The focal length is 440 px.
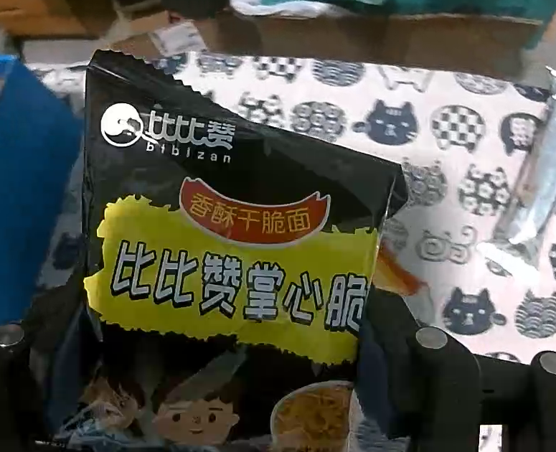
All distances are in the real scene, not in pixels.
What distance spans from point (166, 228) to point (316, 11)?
38.8 centimetres

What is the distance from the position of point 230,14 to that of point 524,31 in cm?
34.4

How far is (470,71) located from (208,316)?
52.5cm

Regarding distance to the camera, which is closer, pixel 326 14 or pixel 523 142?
pixel 523 142

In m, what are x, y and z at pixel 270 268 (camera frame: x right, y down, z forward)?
(-0.001, 0.009, 0.090)

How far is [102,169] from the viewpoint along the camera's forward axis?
0.086 meters

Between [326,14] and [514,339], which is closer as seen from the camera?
[514,339]

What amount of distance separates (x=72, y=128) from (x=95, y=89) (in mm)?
289

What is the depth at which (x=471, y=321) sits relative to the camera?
0.928 ft

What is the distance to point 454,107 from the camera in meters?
0.301

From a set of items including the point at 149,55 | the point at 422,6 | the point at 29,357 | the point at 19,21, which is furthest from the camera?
the point at 19,21

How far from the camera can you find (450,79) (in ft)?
0.990

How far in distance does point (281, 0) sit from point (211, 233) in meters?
0.393

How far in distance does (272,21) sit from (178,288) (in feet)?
1.388

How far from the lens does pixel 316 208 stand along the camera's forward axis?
94mm

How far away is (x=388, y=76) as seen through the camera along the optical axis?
1.019 ft

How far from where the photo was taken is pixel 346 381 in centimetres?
9.2

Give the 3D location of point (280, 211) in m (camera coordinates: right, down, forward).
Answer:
(0.000, -0.003, 0.092)

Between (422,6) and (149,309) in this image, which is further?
(422,6)

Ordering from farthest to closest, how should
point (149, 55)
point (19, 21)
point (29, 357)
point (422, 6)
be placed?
1. point (19, 21)
2. point (149, 55)
3. point (422, 6)
4. point (29, 357)

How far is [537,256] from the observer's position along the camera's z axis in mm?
284

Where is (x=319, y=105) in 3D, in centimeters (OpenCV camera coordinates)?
(3.2, -8.9, 32.2)

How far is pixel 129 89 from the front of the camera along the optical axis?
8.7cm
